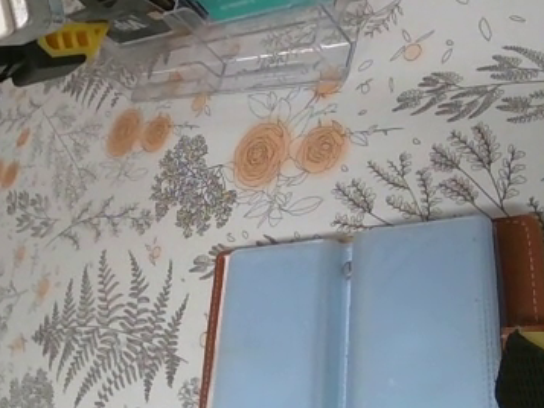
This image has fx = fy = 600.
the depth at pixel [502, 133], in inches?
9.9 in
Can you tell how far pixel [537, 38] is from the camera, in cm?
25.4 cm
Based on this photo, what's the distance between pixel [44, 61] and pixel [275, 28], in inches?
5.4 in
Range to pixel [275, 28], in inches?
13.7 in
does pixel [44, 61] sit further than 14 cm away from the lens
Yes
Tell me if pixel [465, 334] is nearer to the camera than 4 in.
No
